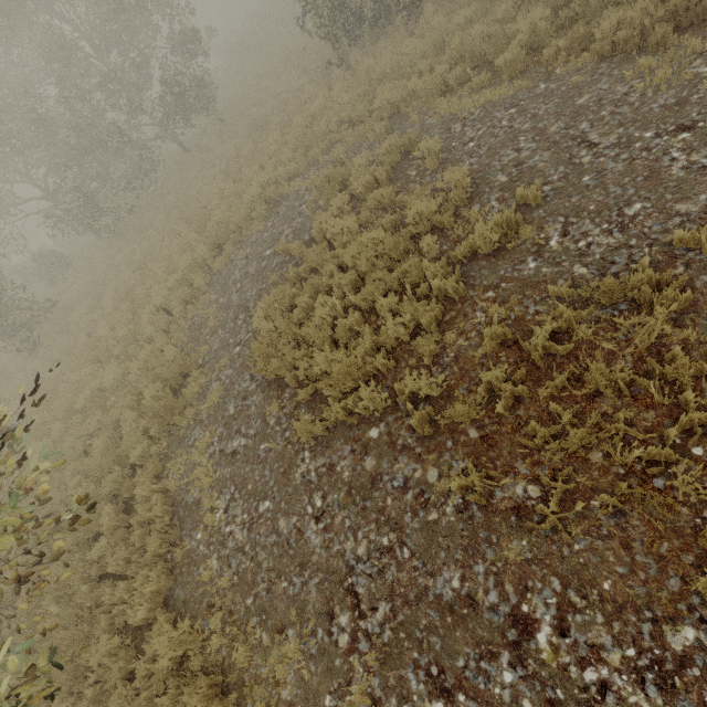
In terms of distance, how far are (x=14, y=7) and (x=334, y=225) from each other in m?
18.6

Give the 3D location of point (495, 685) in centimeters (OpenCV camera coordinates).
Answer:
(132, 308, 328)

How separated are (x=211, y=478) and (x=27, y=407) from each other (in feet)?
37.5

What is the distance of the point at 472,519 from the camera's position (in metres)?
4.07

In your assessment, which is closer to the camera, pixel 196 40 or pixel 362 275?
pixel 362 275

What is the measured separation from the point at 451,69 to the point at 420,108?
1.65 metres

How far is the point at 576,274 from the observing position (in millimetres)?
4941

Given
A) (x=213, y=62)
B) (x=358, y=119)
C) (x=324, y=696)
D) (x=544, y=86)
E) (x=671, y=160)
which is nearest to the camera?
(x=324, y=696)

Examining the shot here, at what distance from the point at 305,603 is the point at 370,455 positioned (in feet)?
6.69

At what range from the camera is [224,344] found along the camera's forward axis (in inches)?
353

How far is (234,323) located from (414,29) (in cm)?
1204

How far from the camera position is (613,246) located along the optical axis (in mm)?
4859

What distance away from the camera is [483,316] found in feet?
17.5

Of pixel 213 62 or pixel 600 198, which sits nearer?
pixel 600 198

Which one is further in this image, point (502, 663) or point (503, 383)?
point (503, 383)

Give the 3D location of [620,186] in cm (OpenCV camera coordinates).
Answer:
(399, -251, 529)

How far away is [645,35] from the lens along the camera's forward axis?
21.3ft

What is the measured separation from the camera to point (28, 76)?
18094 millimetres

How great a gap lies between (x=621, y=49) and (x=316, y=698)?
38.1 feet

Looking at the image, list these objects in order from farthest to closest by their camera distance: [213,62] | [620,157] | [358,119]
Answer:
1. [213,62]
2. [358,119]
3. [620,157]

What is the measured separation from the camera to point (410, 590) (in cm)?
403

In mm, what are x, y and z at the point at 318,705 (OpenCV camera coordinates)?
(-387, 3911, 3930)
